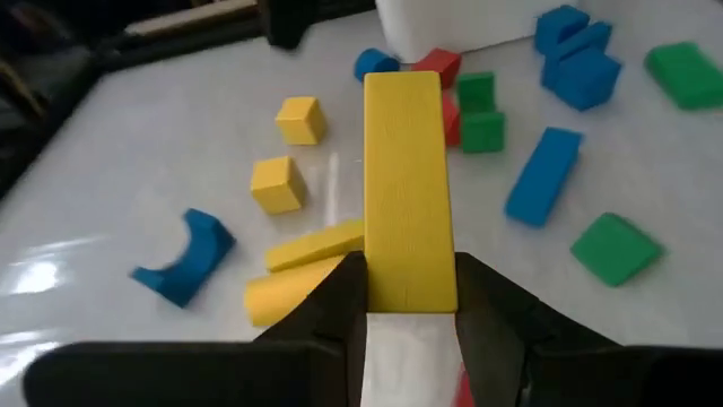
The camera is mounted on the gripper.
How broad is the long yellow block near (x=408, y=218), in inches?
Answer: Best guess: 0.9in.
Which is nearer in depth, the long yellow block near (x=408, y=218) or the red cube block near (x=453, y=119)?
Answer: The long yellow block is closer.
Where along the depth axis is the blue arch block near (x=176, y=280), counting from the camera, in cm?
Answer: Approximately 24.2cm.
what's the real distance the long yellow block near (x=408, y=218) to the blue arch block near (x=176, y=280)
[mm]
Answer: It comes to 202mm.
